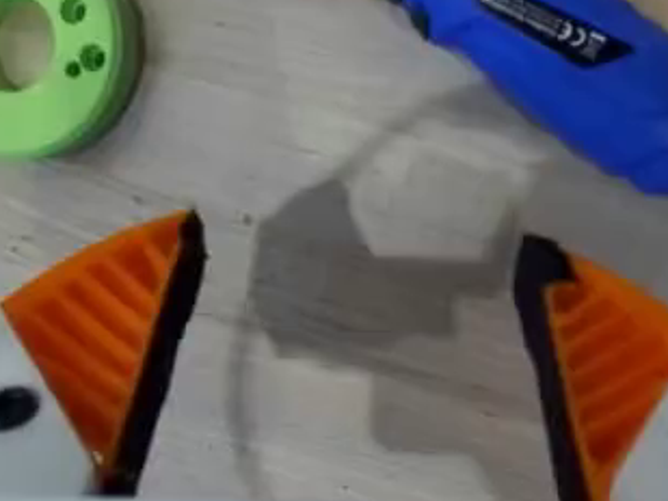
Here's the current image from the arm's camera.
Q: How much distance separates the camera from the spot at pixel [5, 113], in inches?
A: 11.7 in.
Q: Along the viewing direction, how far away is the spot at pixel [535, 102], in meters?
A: 0.246 m.
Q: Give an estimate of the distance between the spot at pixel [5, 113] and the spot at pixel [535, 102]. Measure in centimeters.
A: 19.4 cm.
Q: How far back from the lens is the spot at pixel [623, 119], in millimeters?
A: 236 mm.
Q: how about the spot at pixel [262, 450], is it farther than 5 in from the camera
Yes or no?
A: Yes.
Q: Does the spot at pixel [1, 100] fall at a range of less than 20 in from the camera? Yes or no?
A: Yes.
